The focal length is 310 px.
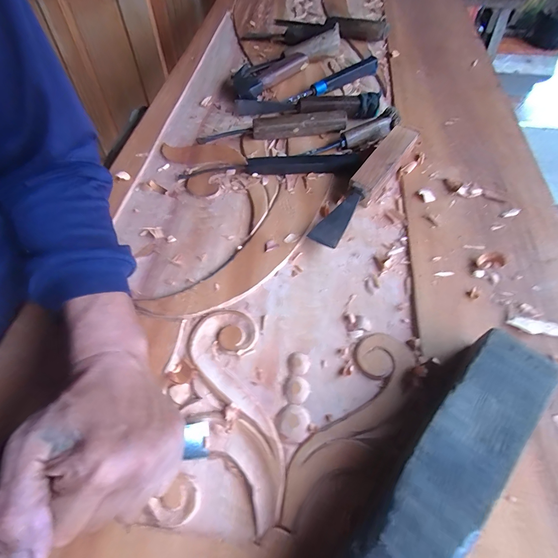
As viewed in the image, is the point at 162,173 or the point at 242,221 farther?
the point at 162,173

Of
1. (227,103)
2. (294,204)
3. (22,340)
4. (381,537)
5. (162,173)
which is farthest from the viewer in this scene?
(227,103)

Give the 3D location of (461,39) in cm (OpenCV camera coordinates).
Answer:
(36.8, -48.2, 62.2)

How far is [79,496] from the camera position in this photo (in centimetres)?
17.6

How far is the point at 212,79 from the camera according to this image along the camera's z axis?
1.869ft

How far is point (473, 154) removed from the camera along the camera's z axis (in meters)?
0.431

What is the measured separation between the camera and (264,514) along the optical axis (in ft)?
0.757

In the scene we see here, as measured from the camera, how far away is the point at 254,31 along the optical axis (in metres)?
0.653

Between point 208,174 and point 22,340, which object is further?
point 208,174

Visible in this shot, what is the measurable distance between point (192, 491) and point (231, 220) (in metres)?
0.282

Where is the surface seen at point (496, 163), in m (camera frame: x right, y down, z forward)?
(0.291, -0.155, 0.413)

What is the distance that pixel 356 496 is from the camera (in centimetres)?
23.1

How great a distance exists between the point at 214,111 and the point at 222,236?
26.7 cm

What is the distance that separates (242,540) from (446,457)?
157 millimetres

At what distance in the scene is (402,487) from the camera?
202 millimetres

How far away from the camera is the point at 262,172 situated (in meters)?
0.422

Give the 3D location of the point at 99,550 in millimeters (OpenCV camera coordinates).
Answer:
(-130, 196, 223)

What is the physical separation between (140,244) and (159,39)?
131.0cm

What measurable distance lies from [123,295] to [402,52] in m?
0.653

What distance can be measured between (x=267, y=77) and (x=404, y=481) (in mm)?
576

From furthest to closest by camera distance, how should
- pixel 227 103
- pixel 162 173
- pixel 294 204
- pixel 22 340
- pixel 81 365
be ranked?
pixel 227 103, pixel 162 173, pixel 294 204, pixel 22 340, pixel 81 365

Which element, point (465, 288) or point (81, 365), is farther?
point (465, 288)

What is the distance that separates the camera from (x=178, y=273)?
346 millimetres
